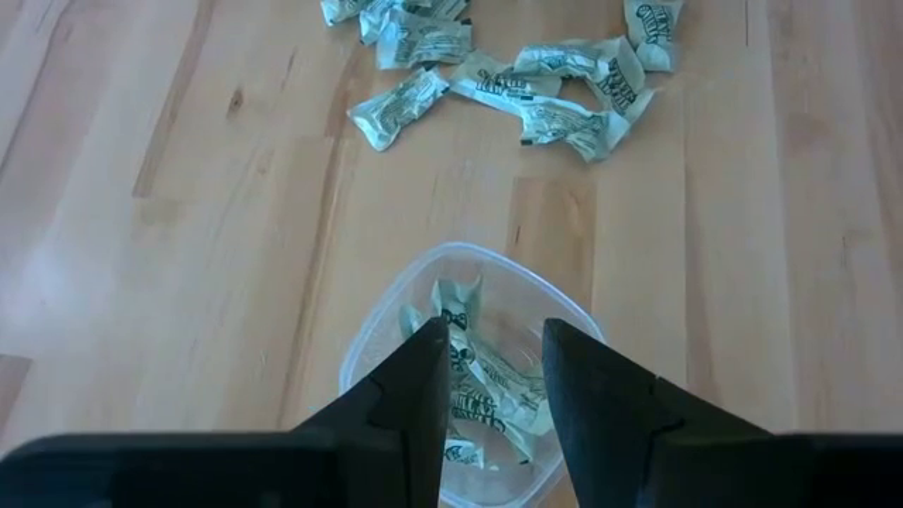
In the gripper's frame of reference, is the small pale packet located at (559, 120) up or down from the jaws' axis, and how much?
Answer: up: 42 millimeters
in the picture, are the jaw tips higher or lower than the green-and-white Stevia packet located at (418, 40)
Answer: lower
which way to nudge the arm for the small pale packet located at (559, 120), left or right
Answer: right
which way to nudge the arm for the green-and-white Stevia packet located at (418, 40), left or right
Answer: left
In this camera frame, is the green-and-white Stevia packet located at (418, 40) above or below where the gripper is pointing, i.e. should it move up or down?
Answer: up
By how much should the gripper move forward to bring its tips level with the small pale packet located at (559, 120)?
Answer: approximately 149 millimeters
